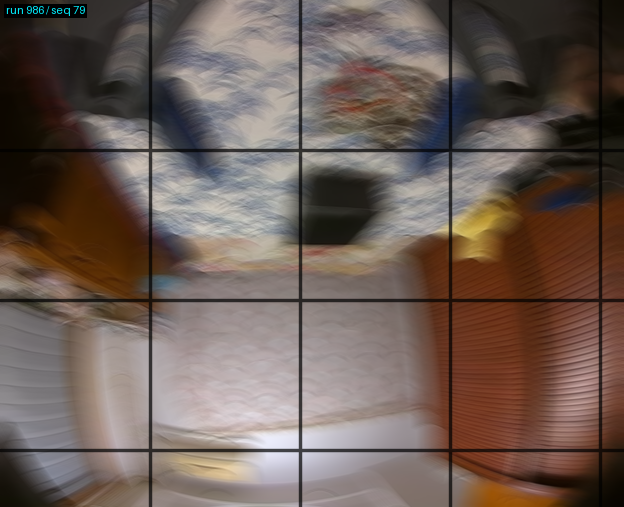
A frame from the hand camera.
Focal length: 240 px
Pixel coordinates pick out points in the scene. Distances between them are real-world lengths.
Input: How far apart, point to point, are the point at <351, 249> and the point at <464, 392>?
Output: I'd say 41.4in.
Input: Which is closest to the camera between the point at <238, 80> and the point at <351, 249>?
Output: The point at <238, 80> is nearer the lens.
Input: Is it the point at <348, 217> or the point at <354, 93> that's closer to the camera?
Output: The point at <354, 93>.
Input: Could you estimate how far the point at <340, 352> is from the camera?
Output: That's 81.0in.
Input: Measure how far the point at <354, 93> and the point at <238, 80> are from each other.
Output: It comes to 4.8in.
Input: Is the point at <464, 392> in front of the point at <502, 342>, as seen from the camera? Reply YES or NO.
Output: NO
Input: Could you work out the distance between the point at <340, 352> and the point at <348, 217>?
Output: Straight line: 76.0in.
